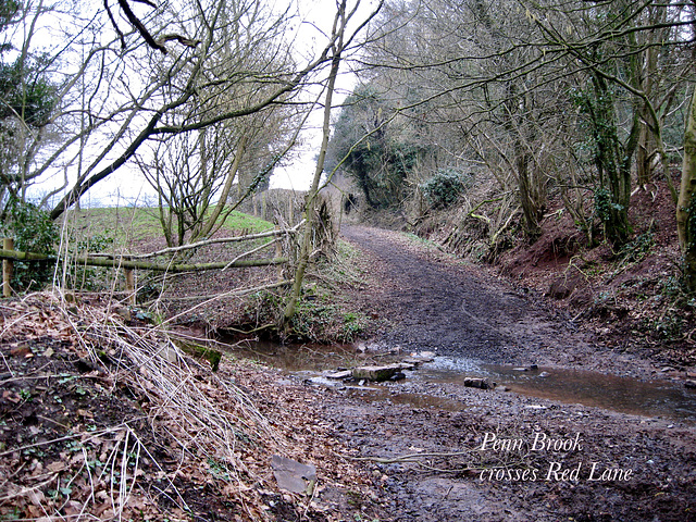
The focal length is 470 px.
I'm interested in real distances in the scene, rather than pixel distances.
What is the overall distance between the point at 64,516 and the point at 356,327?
24.6 feet

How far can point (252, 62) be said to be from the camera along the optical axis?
8.82 m

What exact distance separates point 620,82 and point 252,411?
21.4 ft

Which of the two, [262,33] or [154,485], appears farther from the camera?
[262,33]

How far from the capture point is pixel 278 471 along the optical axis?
3150 mm

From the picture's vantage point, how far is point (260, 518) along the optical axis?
8.45 feet

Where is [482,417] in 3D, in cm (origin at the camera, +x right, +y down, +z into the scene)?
(139, 161, 486)

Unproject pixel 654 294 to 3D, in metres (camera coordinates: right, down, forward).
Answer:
(5.30, 0.57, 8.16)

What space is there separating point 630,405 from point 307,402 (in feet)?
12.1

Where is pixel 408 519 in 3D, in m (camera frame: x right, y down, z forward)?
(0.39, 1.69, 3.08)

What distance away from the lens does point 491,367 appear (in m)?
7.53

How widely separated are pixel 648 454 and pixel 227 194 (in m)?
9.49

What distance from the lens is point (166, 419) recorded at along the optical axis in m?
3.00

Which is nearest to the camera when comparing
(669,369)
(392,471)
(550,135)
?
(392,471)

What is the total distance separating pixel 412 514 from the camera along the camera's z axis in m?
3.13

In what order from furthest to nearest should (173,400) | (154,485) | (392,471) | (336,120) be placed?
(336,120) > (392,471) > (173,400) > (154,485)

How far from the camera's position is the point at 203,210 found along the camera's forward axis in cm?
1043

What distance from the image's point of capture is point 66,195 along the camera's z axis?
245 inches

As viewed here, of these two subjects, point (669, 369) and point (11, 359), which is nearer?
point (11, 359)

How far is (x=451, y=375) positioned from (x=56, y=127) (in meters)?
7.36

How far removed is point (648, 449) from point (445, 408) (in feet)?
6.66

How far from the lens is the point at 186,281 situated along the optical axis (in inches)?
362

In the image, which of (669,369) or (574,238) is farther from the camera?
(574,238)
